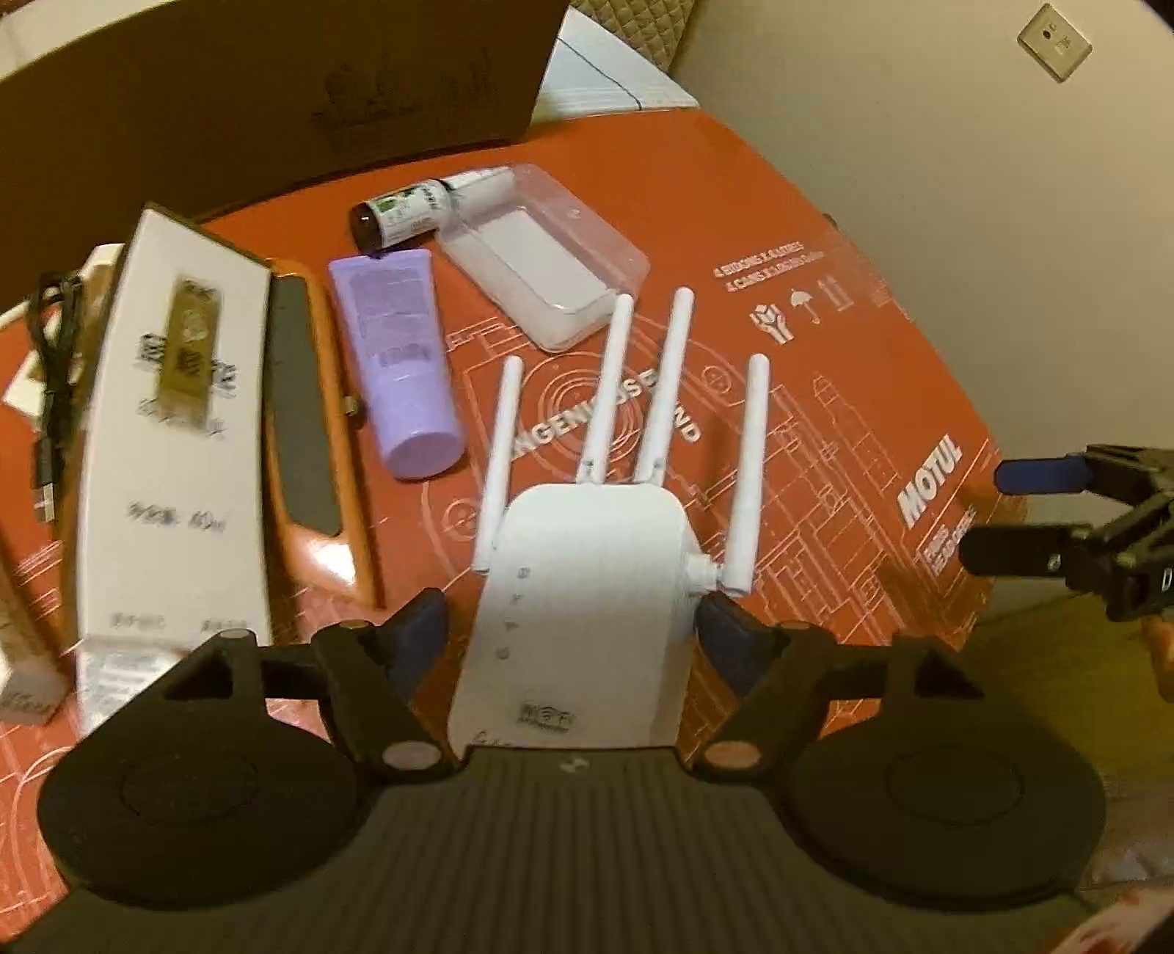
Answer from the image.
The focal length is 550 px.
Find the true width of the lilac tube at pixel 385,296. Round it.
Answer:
About 0.03 m
